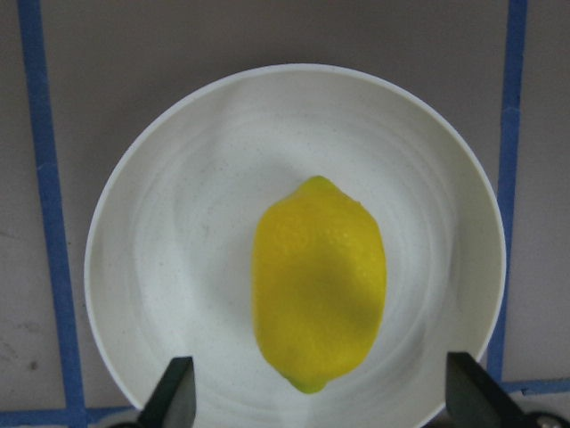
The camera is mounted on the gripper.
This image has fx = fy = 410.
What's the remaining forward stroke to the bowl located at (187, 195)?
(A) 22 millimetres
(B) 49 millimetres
(B) 49 millimetres
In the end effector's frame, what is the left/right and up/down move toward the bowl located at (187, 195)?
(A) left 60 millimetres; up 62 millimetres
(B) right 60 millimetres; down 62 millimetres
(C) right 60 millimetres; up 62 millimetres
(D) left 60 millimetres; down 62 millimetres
(A) left 60 millimetres; up 62 millimetres
